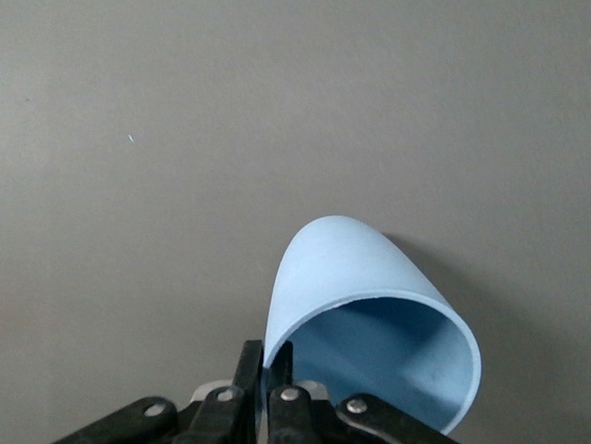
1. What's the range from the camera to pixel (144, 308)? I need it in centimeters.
36.0 centimeters
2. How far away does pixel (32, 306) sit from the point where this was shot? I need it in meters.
0.457 meters
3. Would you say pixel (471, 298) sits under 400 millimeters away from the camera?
Yes
